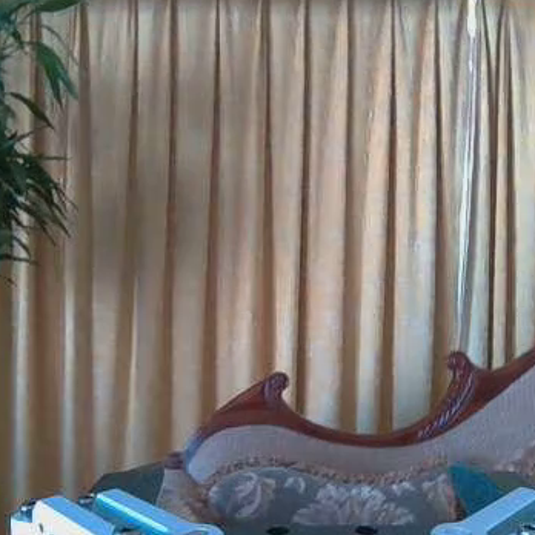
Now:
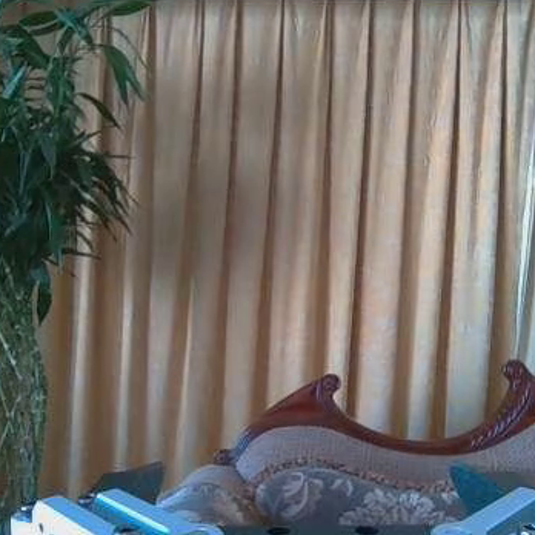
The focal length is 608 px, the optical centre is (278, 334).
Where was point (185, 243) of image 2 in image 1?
[126, 244]
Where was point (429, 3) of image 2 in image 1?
[363, 1]
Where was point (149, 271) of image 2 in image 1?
[91, 274]
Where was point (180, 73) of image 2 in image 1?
[115, 70]
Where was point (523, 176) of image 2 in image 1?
[459, 170]
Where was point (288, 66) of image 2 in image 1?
[225, 64]
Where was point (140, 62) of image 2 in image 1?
[72, 59]
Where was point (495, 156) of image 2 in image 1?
[432, 151]
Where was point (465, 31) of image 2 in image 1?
[398, 29]
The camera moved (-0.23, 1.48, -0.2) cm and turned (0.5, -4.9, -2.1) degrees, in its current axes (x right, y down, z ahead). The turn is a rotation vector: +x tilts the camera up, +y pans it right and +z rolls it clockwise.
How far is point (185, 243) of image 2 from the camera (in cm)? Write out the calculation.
Same point in image 1: (126, 244)
Lens distortion: small
Corrected for the turn = (126, 244) rotated by (-0.5, 4.9, 2.1) degrees = (184, 246)
Parallax in y = 246 - 243 = 3 px, too small to triangulate
Depth by eye: about 249.8 cm
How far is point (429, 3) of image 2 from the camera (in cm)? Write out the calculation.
Same point in image 1: (363, 1)
Lens distortion: small
Corrected for the turn = (363, 1) rotated by (-0.5, 4.9, 2.1) degrees = (429, 7)
Parallax in y = 7 - 3 = 4 px, too small to triangulate
Depth by eye: about 237.2 cm
